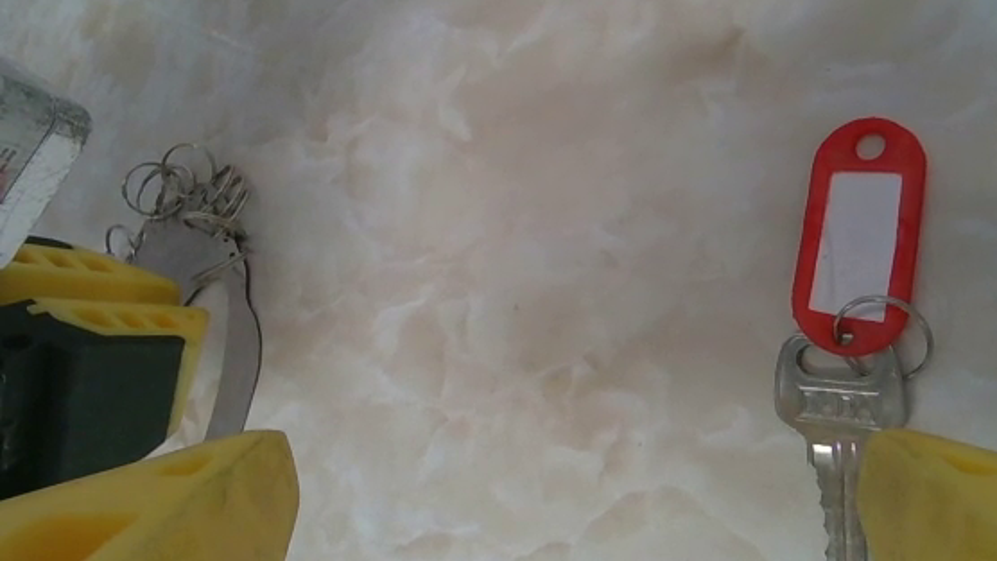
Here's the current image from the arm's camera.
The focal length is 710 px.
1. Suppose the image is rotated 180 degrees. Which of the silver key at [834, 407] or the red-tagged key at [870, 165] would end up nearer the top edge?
the silver key
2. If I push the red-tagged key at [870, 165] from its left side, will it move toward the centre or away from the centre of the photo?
away from the centre
